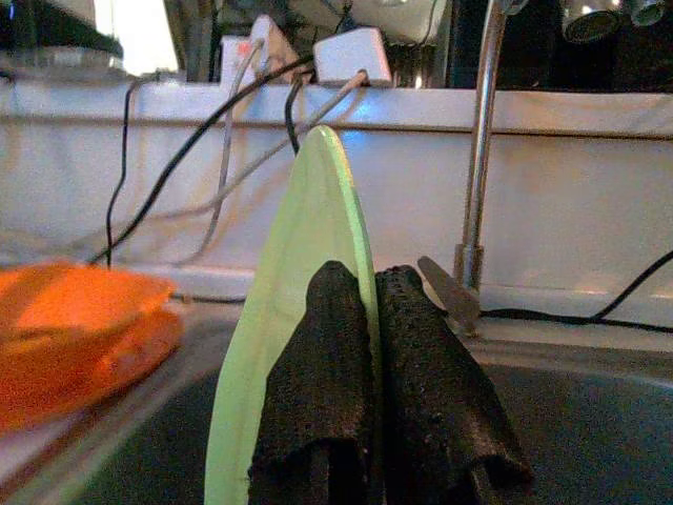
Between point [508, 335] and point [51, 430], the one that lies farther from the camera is point [508, 335].
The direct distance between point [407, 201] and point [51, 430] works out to 33.7 centimetres.
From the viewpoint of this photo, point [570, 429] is 35.5 centimetres away.
